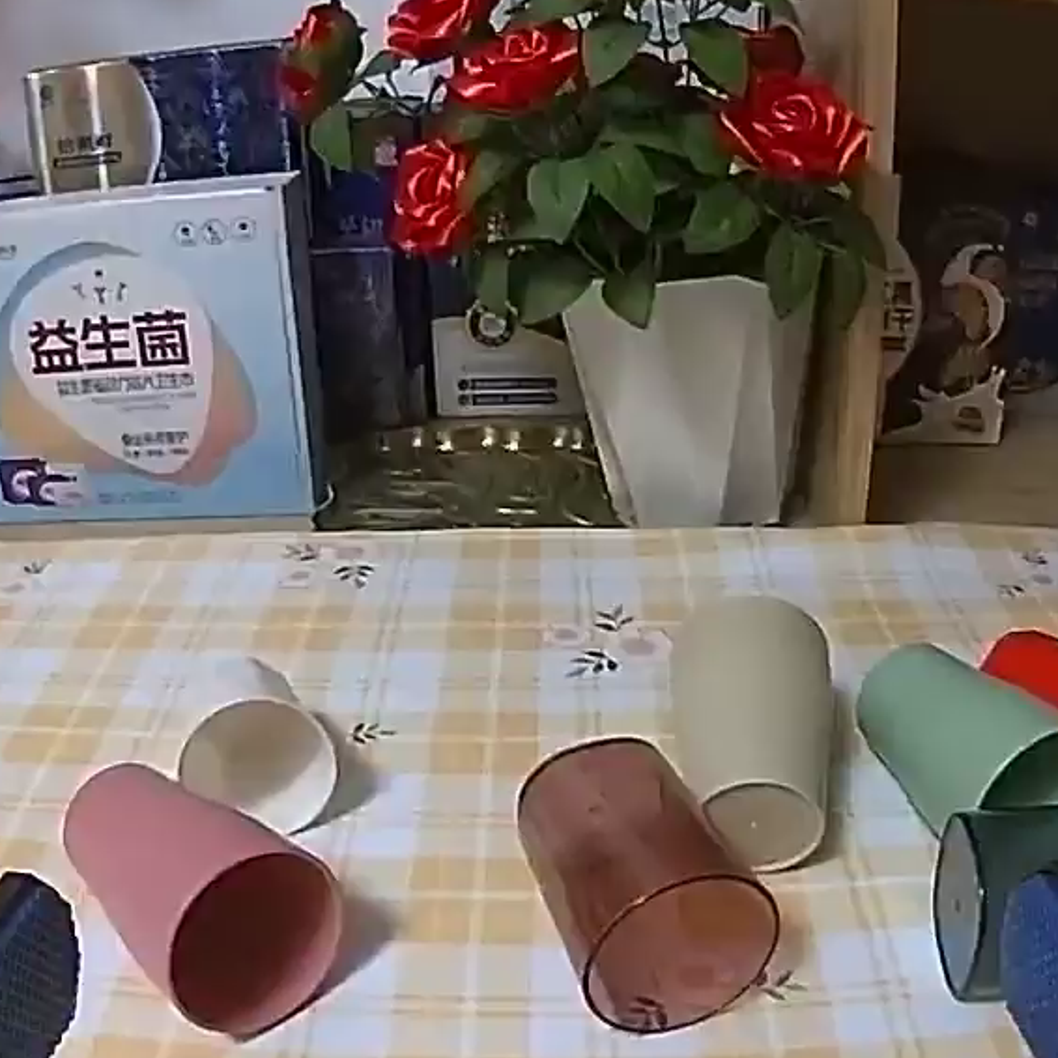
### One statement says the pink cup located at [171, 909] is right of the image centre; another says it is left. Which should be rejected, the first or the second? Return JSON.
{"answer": "the first"}

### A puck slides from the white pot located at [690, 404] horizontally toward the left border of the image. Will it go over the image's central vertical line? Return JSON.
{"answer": "yes"}

